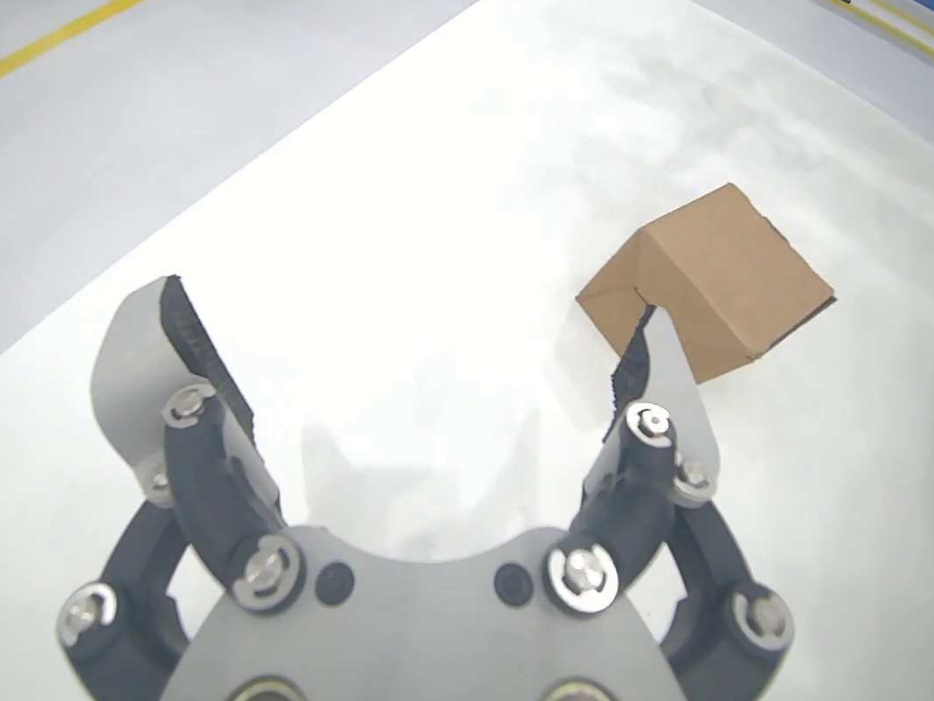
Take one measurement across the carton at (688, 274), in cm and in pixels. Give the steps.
Actual span ≈ 8.1 cm
Endpoints: (649, 222), (754, 360)
Apparent span = √((754 − 649)² + (360 − 222)²) = 173 px
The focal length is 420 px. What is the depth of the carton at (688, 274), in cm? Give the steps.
Distance from the camera = focal length × actual span ÷ apparent span = 420 × 8.1 ÷ 173 = 19.7 cm
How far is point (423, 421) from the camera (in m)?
0.232
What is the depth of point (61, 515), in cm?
18.5
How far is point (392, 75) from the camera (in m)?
0.368
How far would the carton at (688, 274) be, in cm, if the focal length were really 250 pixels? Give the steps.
Distance from the camera = focal length × actual span ÷ apparent span = 250 × 8.1 ÷ 173 = 11.7 cm
